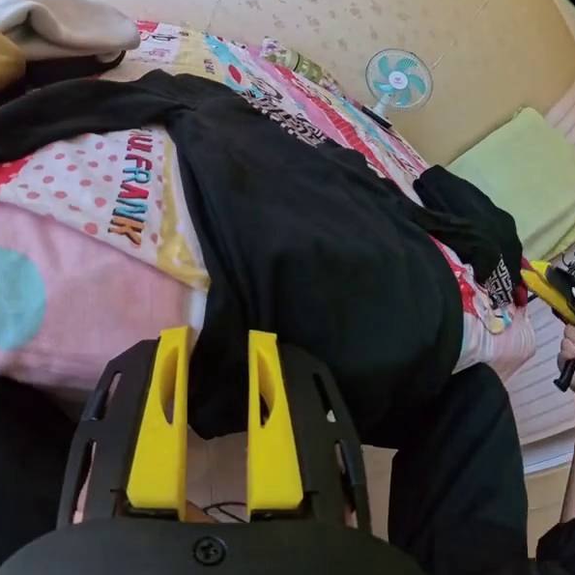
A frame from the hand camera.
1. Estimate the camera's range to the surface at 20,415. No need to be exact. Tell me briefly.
Maybe 128 millimetres.
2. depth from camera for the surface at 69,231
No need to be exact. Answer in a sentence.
That's 154 millimetres.
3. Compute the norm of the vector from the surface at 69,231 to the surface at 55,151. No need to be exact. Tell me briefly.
Looks like 116 millimetres.
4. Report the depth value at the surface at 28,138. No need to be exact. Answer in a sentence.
That's 167 millimetres.
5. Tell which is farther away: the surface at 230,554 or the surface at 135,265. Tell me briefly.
Probably the surface at 135,265.
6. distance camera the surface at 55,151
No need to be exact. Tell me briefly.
Roughly 184 millimetres.
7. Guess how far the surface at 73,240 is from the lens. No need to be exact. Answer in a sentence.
It's roughly 155 millimetres from the lens.
